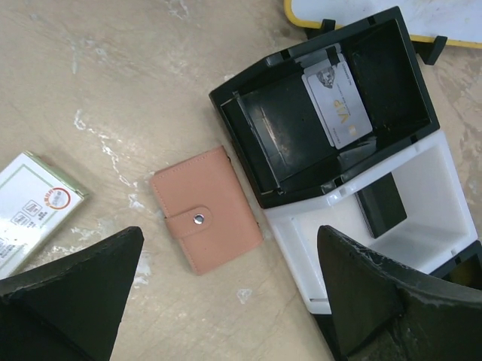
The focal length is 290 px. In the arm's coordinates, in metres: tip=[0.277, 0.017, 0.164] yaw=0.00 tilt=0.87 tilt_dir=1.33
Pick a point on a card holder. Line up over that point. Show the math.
Card holder: at (199, 195)
Where the gripper would land: (197, 210)
Offset right in the image ≈ 0.003 m
Offset up in the image ≈ 0.014 m
Image right, in the arm's axes = (cos(yaw), sin(yaw)) = (cos(0.00), sin(0.00)) = (1.000, 0.000)
Image up, in the arm's axes = (-sin(yaw), cos(yaw)) = (0.000, 1.000)
Move = offset right * image right + offset up * image up = 0.003 * (1.000, 0.000) + 0.014 * (0.000, 1.000) = (0.003, 0.014) m
Goal = tip + move = (0.277, 0.017) + (0.003, 0.014) = (0.280, 0.031) m
Distance to move = sqrt(0.003^2 + 0.014^2) = 0.014 m
Lined up already (within 0.02 m)? 0.014 < 0.02, so yes
